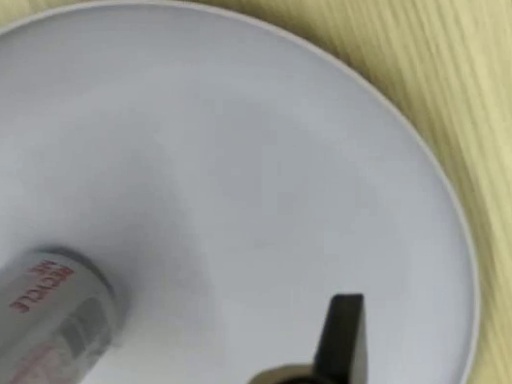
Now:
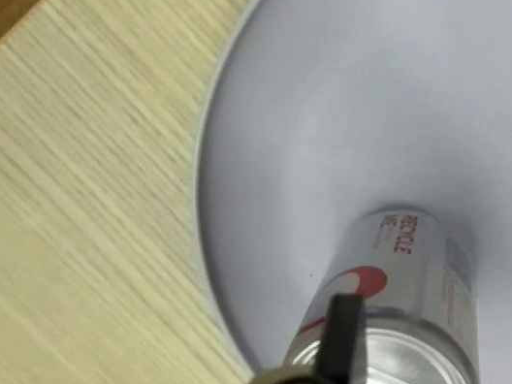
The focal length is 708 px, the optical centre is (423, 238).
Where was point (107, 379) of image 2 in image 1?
out of view
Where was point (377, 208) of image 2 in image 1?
[49, 249]
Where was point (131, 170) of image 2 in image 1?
out of view
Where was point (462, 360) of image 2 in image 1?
out of view
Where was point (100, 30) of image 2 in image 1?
out of view
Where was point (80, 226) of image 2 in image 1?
out of view
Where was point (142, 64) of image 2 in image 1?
out of view
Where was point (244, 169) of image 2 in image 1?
out of view
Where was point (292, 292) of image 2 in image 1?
out of view
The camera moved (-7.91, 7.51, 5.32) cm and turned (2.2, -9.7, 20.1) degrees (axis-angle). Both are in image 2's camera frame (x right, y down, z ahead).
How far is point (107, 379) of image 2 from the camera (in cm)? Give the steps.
In image 1: out of view, so can't triangulate
Depth by eye ≈ 30.8 cm
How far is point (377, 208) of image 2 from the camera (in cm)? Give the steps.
In image 1: (49, 249)
Lens distortion: small
Without the rotation = (49, 249) rotated by (-2.2, 9.7, -20.1) degrees = (216, 374)
Shift in y = 374 - 208 = 166 px
Pixels from centre = 374 - 238 = 136 px
Depth = (focal length · move down - pixels from centre · move ahead) / shift = (708 · 7.51 - 136 · 5.32) / 166 = (5317.08 - 723.52) / 166 = 4593.56 / 166 = 27.7 cm
